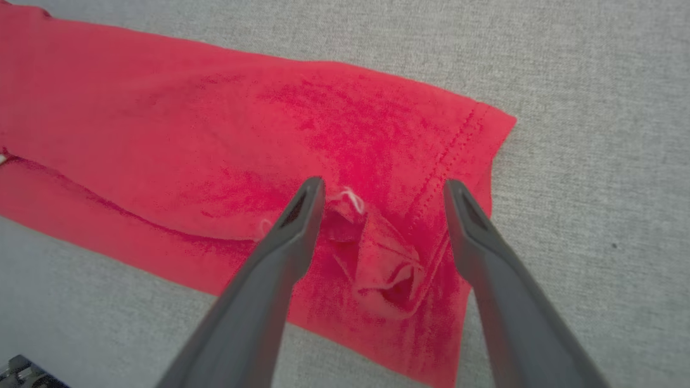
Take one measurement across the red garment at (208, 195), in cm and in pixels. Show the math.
True size ~ 12.6 cm
Endpoints: (187, 285), (243, 52)
Size in the image = sqrt((243 - 187)**2 + (285 - 52)**2) = 240 px
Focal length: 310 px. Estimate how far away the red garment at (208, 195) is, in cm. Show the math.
Distance from the camera = focal length * true size / size in the image = 310 * 12.6 / 240 = 16.3 cm
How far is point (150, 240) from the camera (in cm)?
16.3
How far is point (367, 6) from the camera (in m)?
0.17
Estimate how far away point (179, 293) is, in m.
0.16
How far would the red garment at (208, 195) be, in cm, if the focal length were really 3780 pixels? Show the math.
Distance from the camera = focal length * true size / size in the image = 3780 * 12.6 / 240 = 198.4 cm
